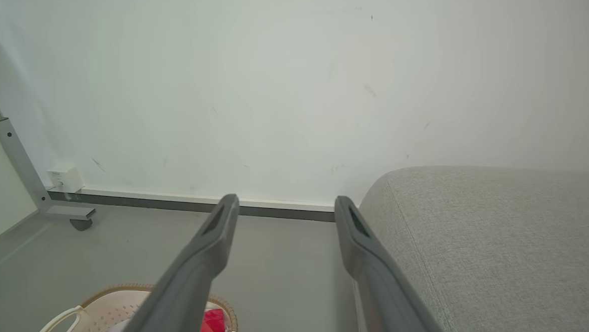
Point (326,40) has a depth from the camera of 60.9 cm.
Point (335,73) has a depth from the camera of 63.7 cm.
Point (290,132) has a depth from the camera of 71.9 cm.
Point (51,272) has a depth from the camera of 63.0 cm.
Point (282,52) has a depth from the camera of 63.0 cm.
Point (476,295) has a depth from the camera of 22.3 cm.
